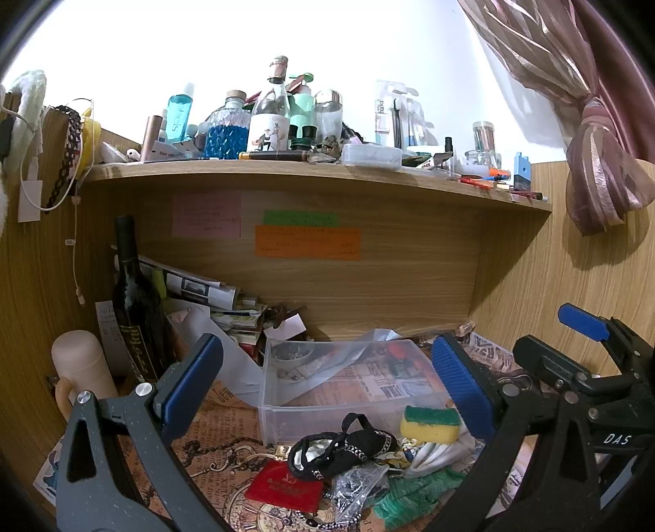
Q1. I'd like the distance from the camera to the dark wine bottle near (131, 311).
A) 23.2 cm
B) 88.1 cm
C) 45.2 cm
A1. A) 23.2 cm

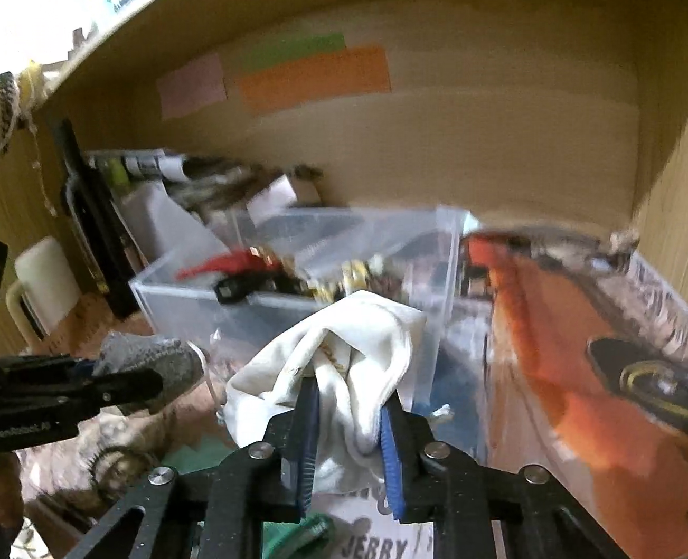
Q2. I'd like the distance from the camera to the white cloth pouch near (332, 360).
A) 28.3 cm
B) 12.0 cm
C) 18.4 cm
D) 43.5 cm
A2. B) 12.0 cm

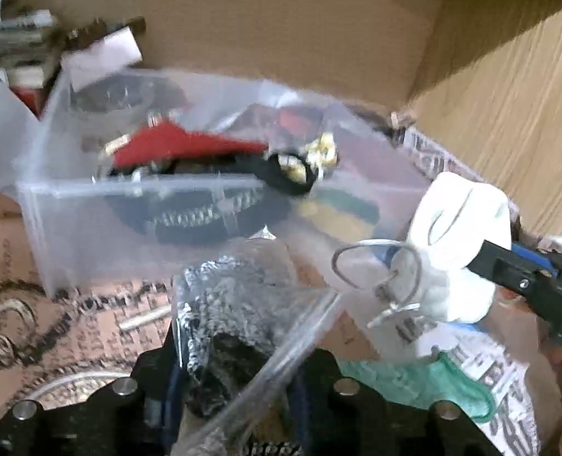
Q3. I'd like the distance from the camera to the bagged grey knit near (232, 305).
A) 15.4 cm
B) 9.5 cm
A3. B) 9.5 cm

